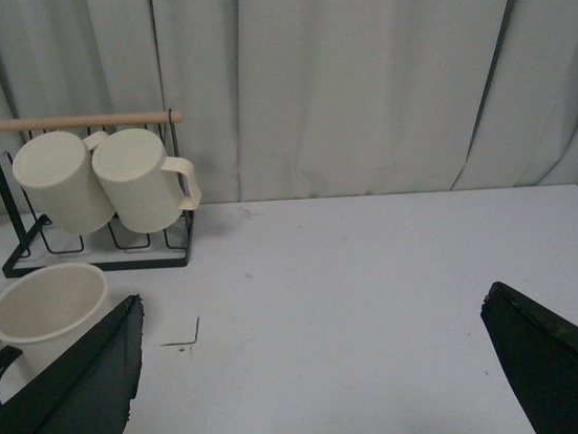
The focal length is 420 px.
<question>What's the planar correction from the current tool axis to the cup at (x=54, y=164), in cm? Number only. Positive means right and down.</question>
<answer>[-21.8, 10.5]</answer>
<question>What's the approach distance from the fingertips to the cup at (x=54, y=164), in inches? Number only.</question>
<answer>11.9</answer>
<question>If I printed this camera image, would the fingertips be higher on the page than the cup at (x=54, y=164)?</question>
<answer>no</answer>
